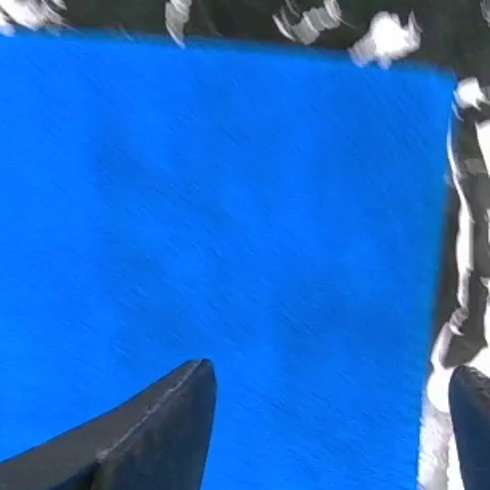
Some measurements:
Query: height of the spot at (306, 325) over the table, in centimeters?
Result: 1.5
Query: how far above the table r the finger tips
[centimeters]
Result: 5.5
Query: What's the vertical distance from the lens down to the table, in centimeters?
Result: 19.8
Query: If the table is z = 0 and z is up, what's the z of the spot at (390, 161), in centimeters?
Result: 1.6
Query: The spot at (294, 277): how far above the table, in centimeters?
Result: 1.5
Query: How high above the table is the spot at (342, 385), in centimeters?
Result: 1.6
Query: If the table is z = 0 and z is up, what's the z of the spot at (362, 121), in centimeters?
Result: 1.6
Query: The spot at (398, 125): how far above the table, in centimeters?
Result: 1.7
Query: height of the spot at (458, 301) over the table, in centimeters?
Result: 0.0
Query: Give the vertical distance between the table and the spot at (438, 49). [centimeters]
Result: 0.0
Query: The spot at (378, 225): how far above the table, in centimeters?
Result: 1.6
